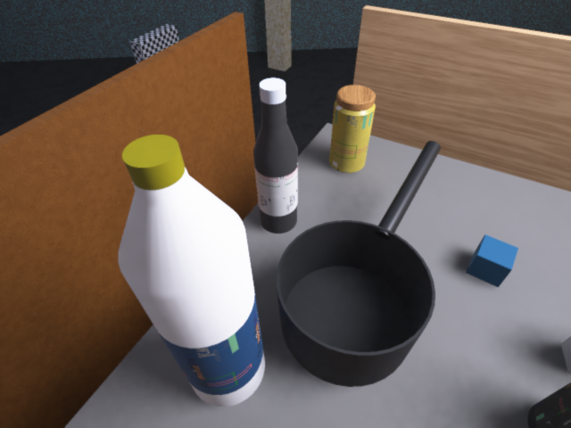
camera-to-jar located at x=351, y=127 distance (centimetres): 58.0
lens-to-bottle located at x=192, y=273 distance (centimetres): 21.9
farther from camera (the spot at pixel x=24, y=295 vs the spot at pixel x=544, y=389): spot at pixel x=24, y=295
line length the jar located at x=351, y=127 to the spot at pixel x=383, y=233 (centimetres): 21.7
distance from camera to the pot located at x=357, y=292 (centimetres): 48.0
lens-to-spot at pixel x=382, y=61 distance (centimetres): 80.4
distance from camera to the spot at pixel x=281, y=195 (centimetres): 50.0
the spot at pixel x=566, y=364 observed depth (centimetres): 41.5
